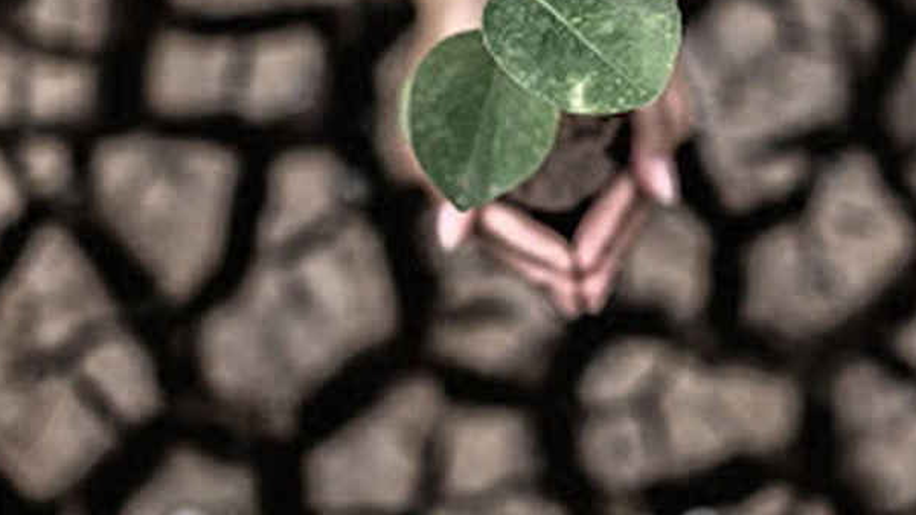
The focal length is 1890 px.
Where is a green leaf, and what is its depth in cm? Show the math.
Pixel: (587, 26)
Opposite edges: (485, 14), (680, 35)
Apparent span = √((680 − 485)² + (35 − 14)²) = 196 px
Actual span ≈ 6.6 cm
Distance from the camera = focal length × actual span / apparent span = 1890 × 6.6 / 196 = 63.6 cm
